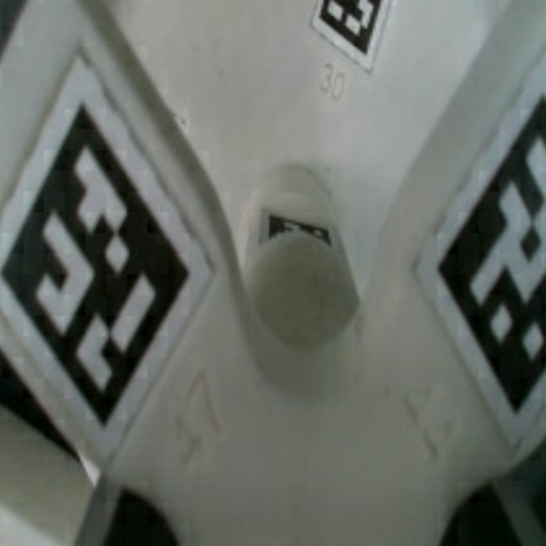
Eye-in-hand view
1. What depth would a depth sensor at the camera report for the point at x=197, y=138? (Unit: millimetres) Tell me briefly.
The camera depth at the point at x=197, y=138 is 162 mm.
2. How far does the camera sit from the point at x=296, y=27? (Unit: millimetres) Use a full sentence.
The z-distance from the camera to the point at x=296, y=27 is 152 mm.
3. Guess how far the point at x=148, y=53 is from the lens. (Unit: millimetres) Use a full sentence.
From the viewpoint of this photo, the point at x=148, y=53 is 156 mm away.
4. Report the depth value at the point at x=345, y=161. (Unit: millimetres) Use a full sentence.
The point at x=345, y=161 lies at roughly 161 mm from the camera.
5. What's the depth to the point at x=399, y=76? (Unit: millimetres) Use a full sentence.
Relative to the camera, the point at x=399, y=76 sits at a depth of 154 mm.
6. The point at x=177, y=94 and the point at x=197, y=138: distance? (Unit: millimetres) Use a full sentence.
A string stretched from the point at x=177, y=94 to the point at x=197, y=138 would measure 12 mm.
